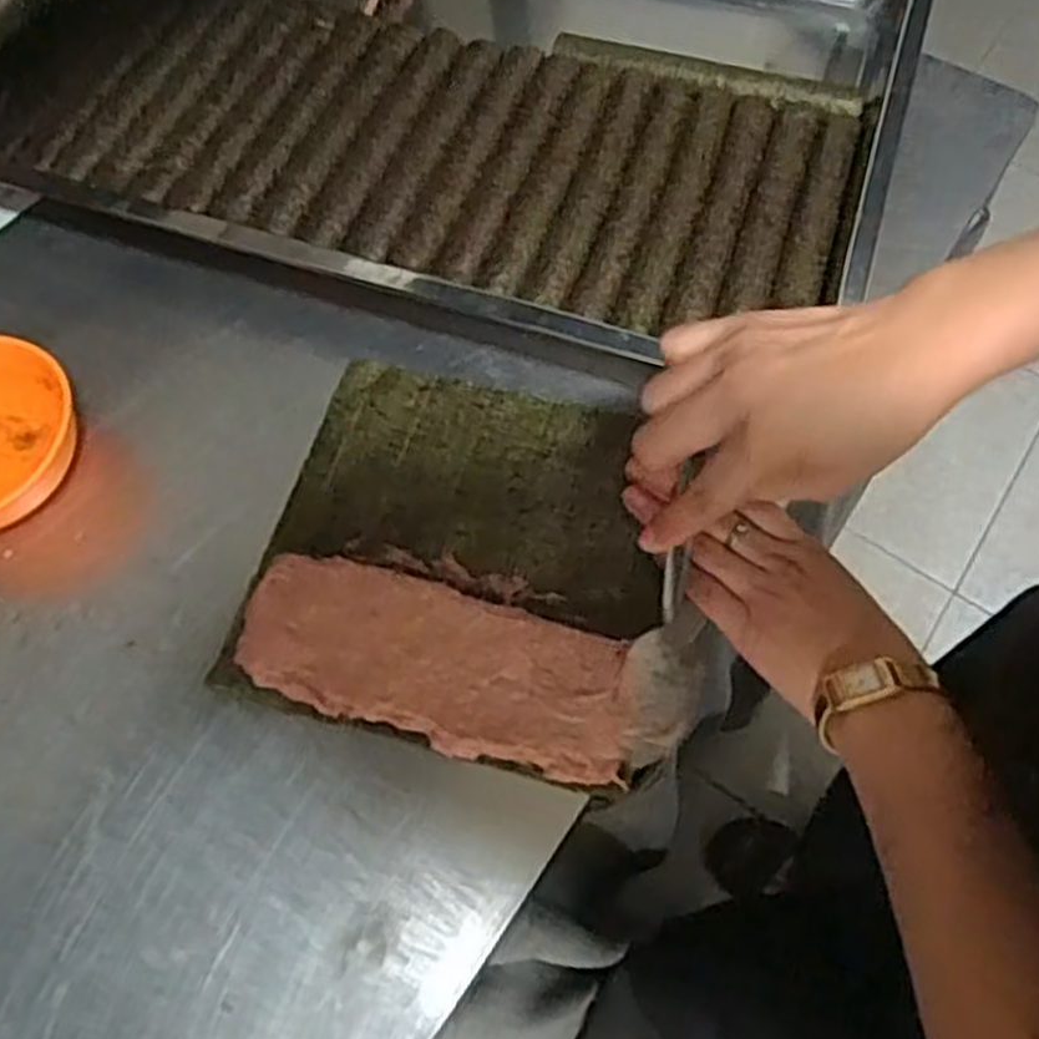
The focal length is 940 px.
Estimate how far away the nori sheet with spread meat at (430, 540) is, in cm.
46.0
